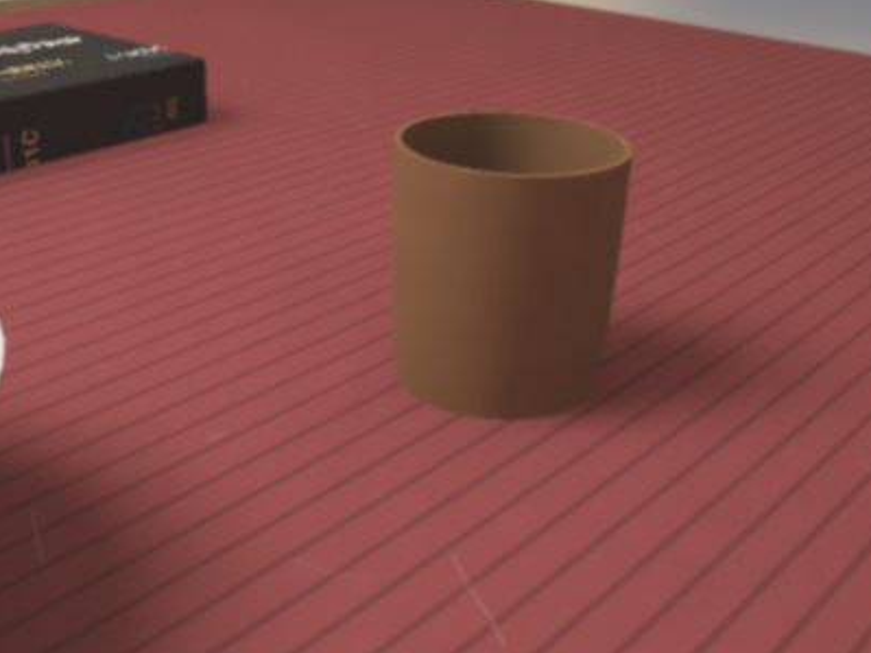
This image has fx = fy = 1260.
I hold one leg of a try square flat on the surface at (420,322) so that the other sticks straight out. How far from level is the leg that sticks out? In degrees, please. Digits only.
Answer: 3
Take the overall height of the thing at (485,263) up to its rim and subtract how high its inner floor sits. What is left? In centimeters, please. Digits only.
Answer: 5.4
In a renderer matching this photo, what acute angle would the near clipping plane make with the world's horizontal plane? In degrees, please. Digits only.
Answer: 66
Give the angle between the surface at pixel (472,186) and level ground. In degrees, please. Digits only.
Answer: 90
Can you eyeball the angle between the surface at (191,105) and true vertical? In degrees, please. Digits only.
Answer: 0
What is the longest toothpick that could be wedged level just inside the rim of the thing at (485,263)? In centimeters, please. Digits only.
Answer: 5.0
